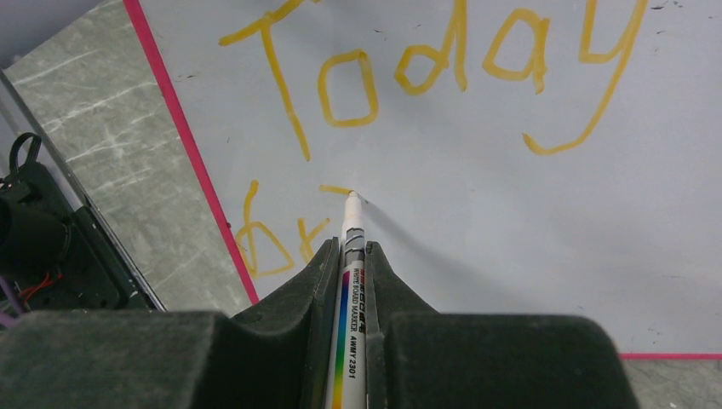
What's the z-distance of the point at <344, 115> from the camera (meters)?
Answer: Around 0.165 metres.
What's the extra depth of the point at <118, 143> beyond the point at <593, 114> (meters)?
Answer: Around 0.237 metres.
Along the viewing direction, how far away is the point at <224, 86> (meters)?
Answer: Around 0.159 metres.
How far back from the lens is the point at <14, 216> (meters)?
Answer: Around 0.305 metres.
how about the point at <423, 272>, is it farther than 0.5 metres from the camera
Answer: No.
